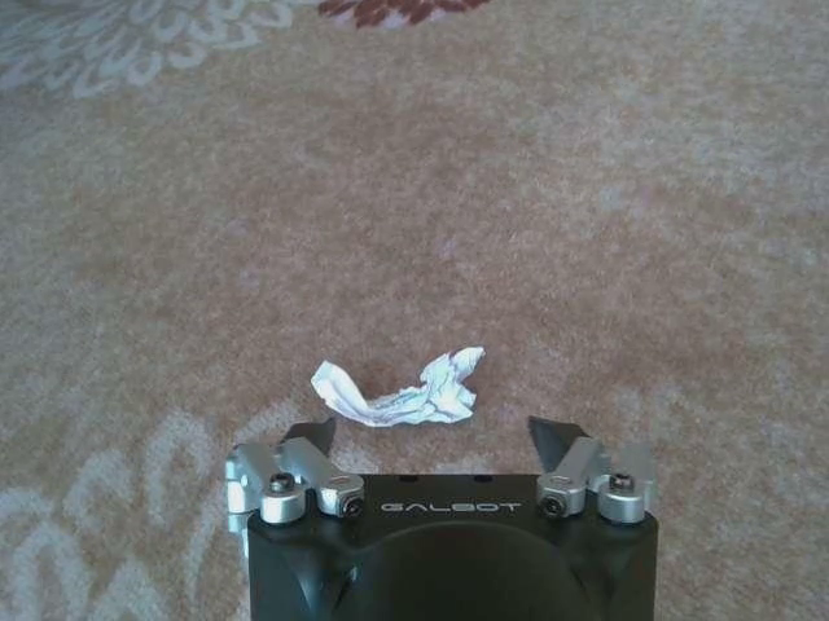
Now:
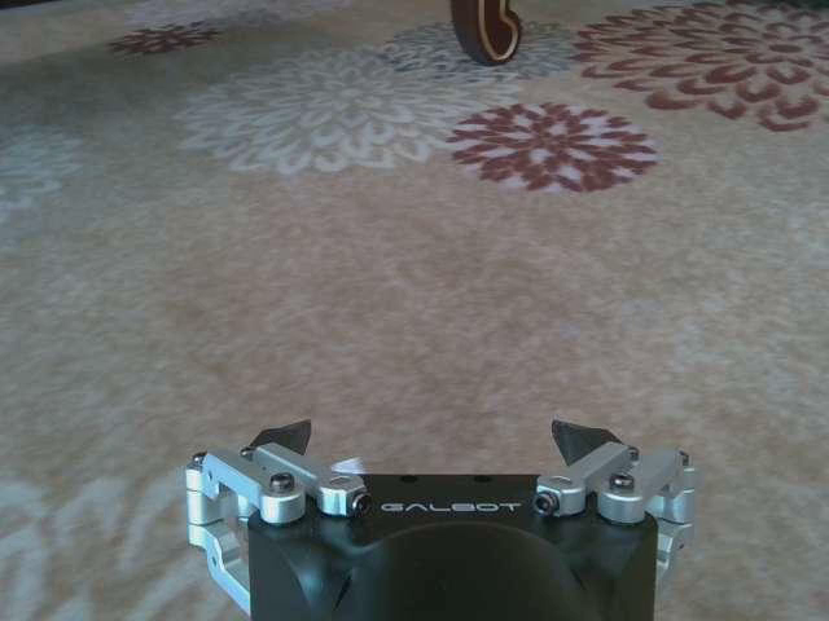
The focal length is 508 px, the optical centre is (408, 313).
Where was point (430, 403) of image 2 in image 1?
[390, 271]
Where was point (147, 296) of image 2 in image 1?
[49, 266]
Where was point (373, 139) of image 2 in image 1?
[224, 15]
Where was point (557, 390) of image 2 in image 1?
[505, 218]
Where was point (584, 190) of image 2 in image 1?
[469, 8]
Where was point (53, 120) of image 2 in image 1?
out of view
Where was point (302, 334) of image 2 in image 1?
[235, 248]
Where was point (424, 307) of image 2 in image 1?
[349, 180]
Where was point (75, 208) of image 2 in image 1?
out of view
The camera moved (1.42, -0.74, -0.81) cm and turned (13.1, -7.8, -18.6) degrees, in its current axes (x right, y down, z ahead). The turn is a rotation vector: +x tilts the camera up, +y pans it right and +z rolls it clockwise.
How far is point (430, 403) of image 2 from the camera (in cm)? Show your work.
In image 1: (390, 271)
Lens distortion: small
With the camera's turn undone = (390, 271) rotated by (-13.1, 7.8, 18.6) degrees = (454, 394)
Disparity in x = 454 - 430 = 24 px
Pixels from centre = 454 - 408 = 46 px
Depth = (focal length · move right - pixels from centre · move ahead) / disparity = (508 · 1.42 - 46 · (-0.81)) / 24 = (721.36 - (-37.26)) / 24 = 758.62 / 24 = 31.6 cm
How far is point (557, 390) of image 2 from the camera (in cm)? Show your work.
In image 1: (505, 218)
Lens distortion: small
With the camera's turn undone = (505, 218) rotated by (-13.1, 7.8, 18.6) degrees = (584, 380)
Disparity in x = 584 - 557 = 27 px
Pixels from centre = 584 - 408 = 176 px
Depth = (focal length · move right - pixels from centre · move ahead) / disparity = (508 · 1.42 - 176 · (-0.81)) / 27 = (721.36 - (-142.56)) / 27 = 863.92 / 27 = 32.0 cm
